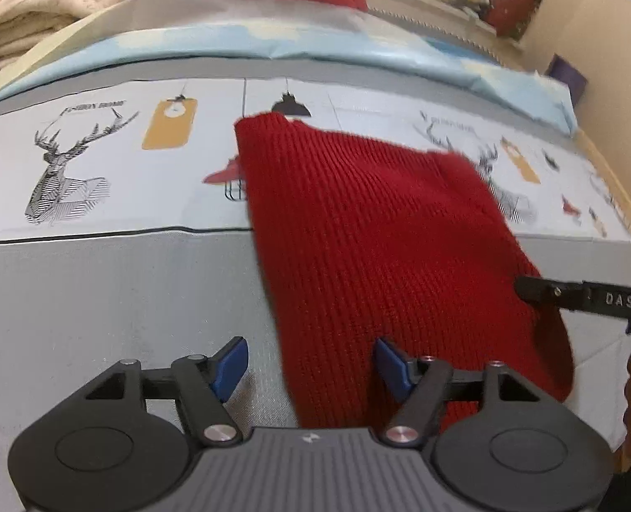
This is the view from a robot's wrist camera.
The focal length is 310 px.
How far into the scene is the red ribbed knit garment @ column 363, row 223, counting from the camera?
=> 20.2 centimetres
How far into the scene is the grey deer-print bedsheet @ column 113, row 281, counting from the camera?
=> 23.4 centimetres
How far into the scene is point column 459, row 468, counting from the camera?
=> 4.5 centimetres
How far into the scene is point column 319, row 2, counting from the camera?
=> 55.3 centimetres
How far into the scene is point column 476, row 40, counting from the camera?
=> 103.8 centimetres
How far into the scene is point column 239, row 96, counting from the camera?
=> 41.3 centimetres
